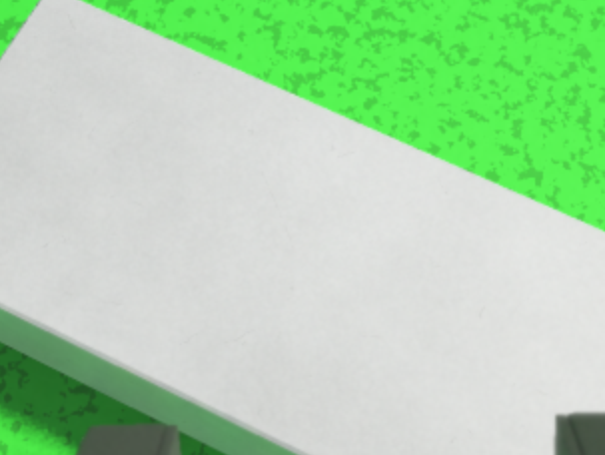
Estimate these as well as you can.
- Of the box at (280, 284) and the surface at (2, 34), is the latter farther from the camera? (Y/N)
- Y.
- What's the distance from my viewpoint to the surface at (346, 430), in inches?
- Approx. 7.7 in.
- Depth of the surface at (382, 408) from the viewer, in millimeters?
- Approx. 196 mm.
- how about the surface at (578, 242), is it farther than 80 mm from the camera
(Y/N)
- Y.
